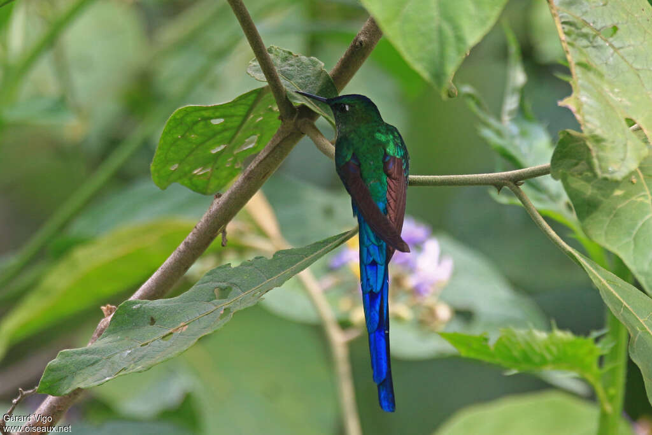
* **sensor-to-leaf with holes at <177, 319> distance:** 50 cm
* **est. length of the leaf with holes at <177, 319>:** 18 cm
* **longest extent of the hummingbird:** 17 cm
